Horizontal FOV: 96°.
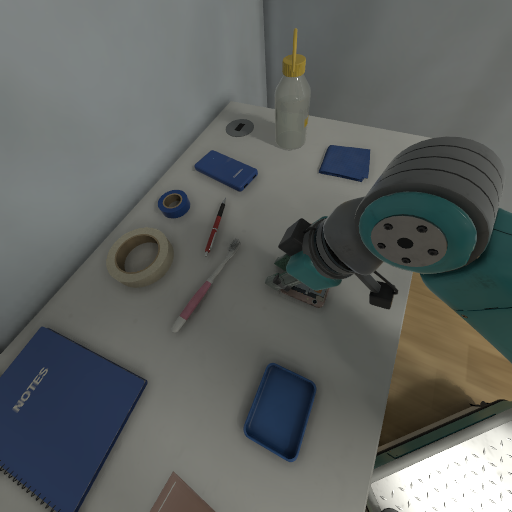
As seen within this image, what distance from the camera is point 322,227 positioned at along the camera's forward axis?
0.23 metres

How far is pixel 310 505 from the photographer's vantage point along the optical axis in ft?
0.84

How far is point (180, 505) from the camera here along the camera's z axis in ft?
0.87

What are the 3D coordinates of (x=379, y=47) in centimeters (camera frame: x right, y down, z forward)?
(33.6, -56.8, 62.8)

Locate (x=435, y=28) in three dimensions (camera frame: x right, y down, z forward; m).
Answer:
(0.434, -0.550, 0.558)

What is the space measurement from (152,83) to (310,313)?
51.8 cm

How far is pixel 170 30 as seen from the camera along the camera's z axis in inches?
17.38

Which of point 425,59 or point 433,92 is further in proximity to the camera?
point 433,92

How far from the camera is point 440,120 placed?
69.9cm

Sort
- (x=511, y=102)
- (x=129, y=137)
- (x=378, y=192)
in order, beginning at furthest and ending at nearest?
(x=511, y=102), (x=129, y=137), (x=378, y=192)

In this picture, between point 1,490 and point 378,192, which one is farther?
point 1,490

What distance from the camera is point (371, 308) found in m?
0.35

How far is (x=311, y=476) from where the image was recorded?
268 millimetres

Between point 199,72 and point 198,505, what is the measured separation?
2.527ft

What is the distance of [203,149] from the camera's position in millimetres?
578

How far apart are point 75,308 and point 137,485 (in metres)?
0.28

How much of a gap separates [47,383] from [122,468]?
0.16 m

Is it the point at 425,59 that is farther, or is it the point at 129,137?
the point at 425,59

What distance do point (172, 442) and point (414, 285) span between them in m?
1.20

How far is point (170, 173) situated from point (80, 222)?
0.22 m

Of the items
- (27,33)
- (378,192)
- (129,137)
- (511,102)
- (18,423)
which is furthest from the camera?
(511,102)

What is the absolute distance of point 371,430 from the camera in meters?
0.28

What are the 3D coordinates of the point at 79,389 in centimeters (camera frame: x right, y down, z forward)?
(-24.7, 18.7, 32.3)
